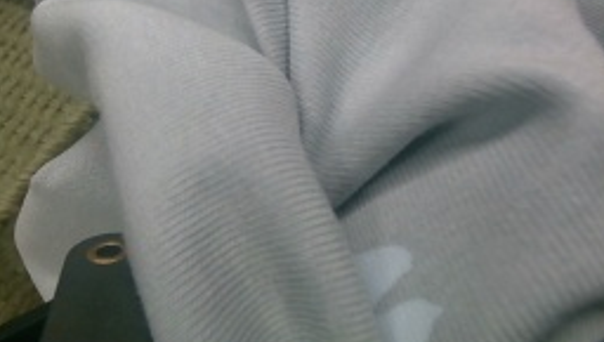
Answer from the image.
(1) What's the depth of the cloth seen at (383, 86) in this frame?
Solution: Looks like 6.9 cm.
(2) From this vantage point, how far off is the spot at (487, 253)?
Solution: It's roughly 6.3 cm from the lens.
(3) How far is the cloth seen at (383, 86) to the spot at (83, 300)?
Solution: My estimate is 4.9 cm.
(4) depth of the spot at (440, 100)
Solution: Estimated at 6.5 cm.
(5) Compute the norm of the vector from the spot at (392, 225) to the spot at (487, 253).
Solution: Best guess: 1.2 cm.
